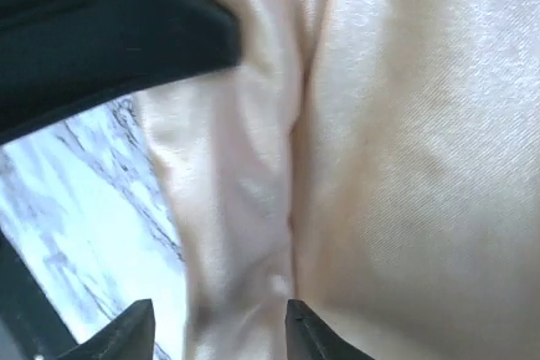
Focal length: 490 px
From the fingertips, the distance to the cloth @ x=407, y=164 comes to 3 inches.
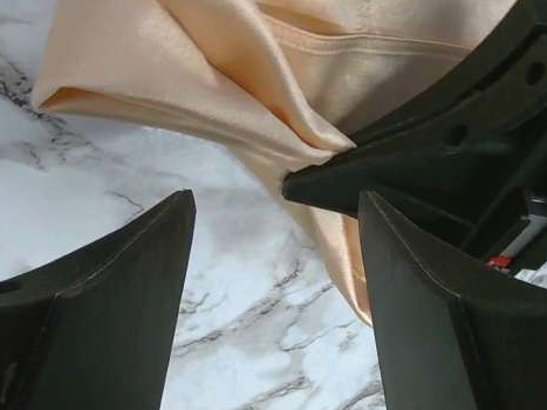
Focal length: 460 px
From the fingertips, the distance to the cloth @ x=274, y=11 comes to 3 inches.
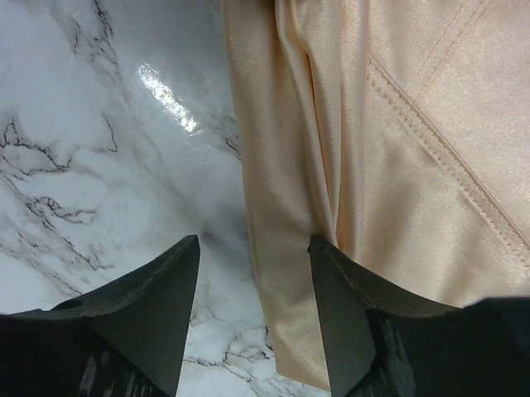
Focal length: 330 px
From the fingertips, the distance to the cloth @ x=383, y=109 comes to 3 inches.
